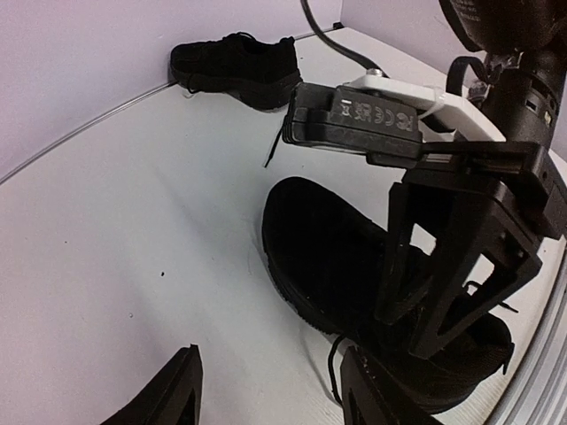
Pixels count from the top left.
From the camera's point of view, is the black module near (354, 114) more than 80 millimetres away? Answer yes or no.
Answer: Yes.
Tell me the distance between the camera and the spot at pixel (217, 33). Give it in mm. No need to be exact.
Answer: ~572 millimetres.
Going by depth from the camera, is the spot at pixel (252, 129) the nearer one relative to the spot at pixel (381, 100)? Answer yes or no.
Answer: No.
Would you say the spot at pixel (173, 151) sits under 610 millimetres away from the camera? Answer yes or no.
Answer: Yes.
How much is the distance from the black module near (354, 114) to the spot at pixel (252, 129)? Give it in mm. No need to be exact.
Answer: ~367 millimetres.
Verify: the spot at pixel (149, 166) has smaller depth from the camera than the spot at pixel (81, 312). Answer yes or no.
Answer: No.
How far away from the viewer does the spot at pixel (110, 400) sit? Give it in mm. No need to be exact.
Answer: ~224 millimetres.
